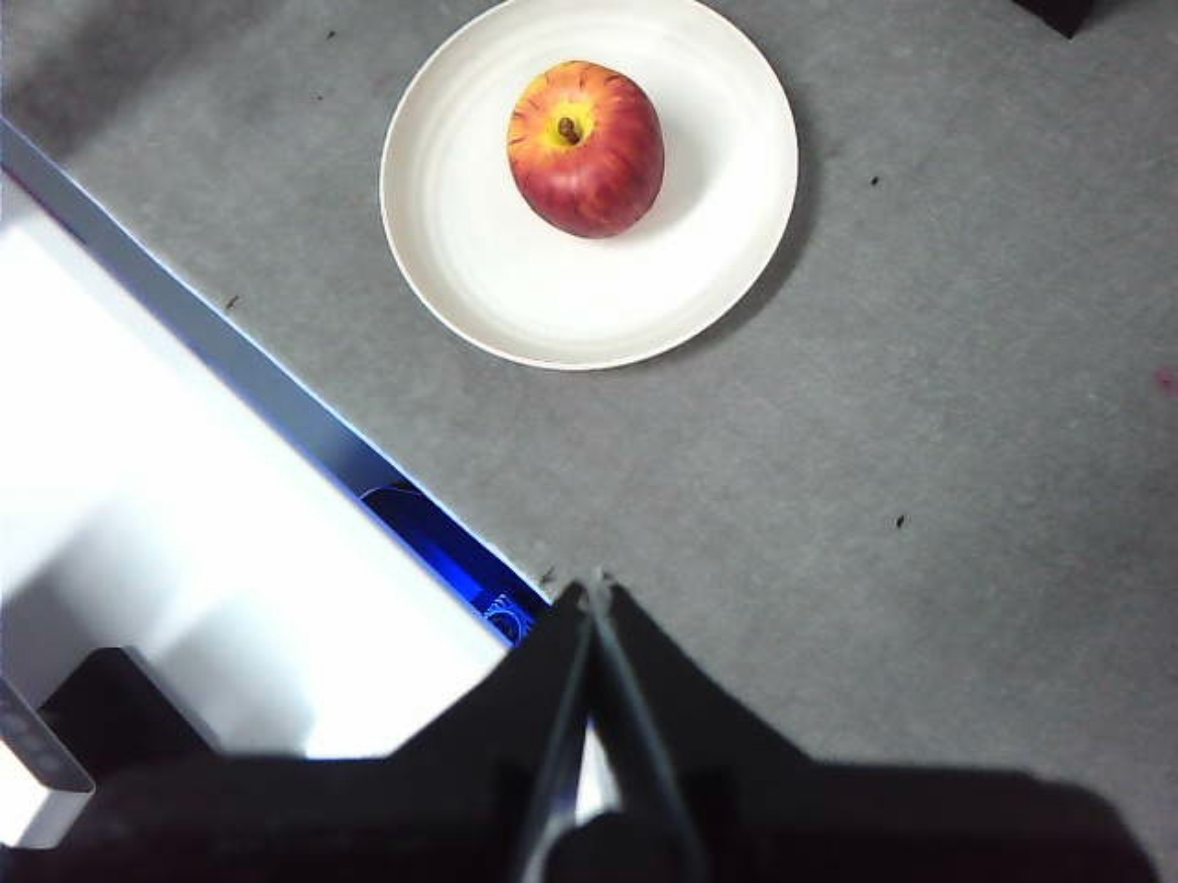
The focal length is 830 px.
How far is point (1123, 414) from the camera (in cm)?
37.0
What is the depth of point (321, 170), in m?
0.44
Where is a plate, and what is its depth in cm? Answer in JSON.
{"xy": [549, 298], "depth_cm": 40.7}
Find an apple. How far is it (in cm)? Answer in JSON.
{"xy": [582, 129], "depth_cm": 36.0}
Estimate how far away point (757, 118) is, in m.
0.40
